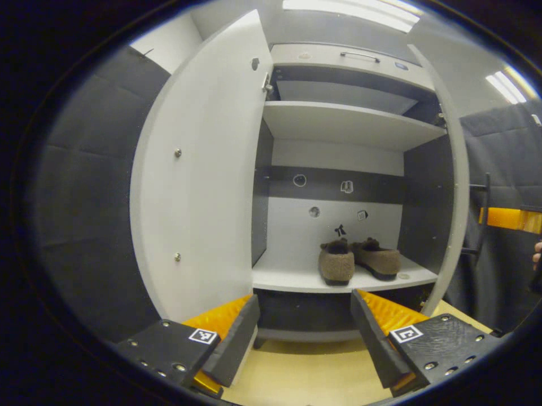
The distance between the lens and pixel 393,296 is 0.438 metres.
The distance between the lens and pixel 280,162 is 0.609 metres.
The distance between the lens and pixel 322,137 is 0.532 metres.
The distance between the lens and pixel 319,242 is 0.586 metres.
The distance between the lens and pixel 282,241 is 0.610 metres.
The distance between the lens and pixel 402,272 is 0.378 metres.
